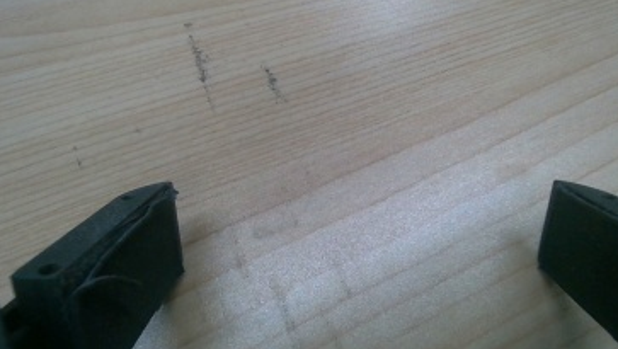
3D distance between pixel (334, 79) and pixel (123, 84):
71 mm.
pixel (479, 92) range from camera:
119 mm.
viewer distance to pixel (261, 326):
91 mm.
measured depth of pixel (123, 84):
126 mm.
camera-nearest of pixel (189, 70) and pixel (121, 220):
Pixel (121, 220).
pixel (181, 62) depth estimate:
129 mm.
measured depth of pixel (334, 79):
124 mm.
